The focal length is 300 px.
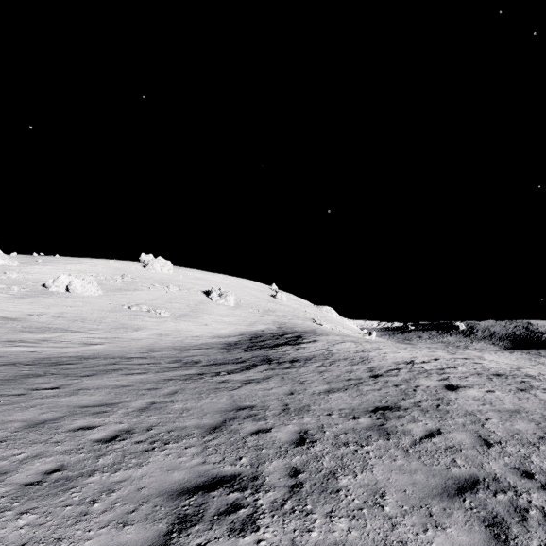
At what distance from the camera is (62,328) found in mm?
29766

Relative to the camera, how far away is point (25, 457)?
559 centimetres

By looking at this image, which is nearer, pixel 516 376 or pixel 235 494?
pixel 235 494

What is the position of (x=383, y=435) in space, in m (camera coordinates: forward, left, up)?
(6.82, -2.56, -3.82)

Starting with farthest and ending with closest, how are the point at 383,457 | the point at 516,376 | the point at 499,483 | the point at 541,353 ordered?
the point at 541,353 > the point at 516,376 > the point at 383,457 > the point at 499,483

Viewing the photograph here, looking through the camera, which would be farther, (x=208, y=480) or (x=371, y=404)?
(x=371, y=404)

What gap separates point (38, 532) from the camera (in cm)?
369

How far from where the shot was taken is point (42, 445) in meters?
6.12

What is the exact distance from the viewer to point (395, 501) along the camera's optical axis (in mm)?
4353

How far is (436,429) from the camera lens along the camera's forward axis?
7.21 metres

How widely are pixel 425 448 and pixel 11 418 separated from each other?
970 centimetres

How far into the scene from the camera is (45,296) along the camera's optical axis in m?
41.4

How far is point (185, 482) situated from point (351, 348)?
20387 millimetres

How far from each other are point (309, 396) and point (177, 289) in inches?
2180

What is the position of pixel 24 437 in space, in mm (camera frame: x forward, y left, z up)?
(6424, 5236, -3504)

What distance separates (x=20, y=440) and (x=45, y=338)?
23.4 metres

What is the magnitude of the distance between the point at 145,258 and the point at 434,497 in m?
81.0

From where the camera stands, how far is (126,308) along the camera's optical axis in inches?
1697

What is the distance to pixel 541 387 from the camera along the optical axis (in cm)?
1241

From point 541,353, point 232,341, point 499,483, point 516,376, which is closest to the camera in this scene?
point 499,483

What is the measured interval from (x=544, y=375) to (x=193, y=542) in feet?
68.9

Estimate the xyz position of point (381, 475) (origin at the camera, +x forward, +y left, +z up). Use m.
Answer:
(5.08, -1.89, -3.55)

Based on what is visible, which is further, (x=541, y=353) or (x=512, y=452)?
(x=541, y=353)
